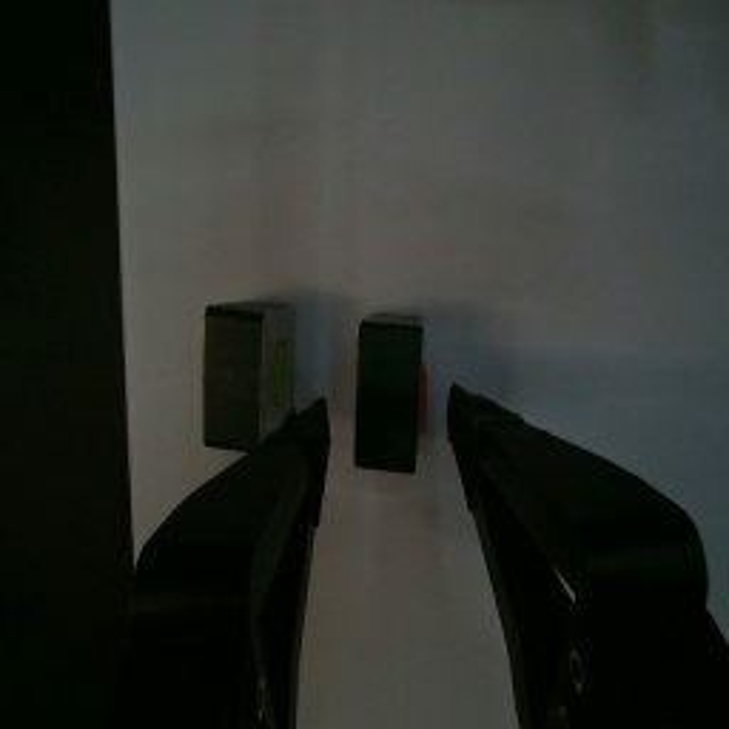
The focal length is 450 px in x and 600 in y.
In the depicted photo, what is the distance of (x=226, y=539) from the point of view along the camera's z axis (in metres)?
0.075

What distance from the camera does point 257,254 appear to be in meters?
0.167

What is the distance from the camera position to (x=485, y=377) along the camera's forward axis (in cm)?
16.3

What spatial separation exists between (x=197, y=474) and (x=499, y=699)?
139 mm

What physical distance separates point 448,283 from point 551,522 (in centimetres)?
9.0

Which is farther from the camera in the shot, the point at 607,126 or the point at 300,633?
the point at 607,126

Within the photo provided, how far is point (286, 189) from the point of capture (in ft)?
0.535

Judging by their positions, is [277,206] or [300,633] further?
[277,206]

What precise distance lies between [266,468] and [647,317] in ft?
0.448

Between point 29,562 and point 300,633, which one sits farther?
point 29,562

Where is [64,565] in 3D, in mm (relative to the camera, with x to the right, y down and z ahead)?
(-131, 65, 190)

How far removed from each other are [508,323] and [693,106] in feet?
0.258

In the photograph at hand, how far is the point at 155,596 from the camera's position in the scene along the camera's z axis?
70mm

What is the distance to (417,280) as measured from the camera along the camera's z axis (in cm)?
16.1

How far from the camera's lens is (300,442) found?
0.111 meters

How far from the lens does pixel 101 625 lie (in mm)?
191

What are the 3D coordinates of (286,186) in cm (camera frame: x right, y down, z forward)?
(-3.0, -4.9, 16.3)

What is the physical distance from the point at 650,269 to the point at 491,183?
2.34 inches

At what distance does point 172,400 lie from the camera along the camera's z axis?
0.179 metres

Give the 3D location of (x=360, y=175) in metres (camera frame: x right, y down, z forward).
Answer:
(-0.003, -0.051, 0.159)

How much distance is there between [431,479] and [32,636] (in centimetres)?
18.5
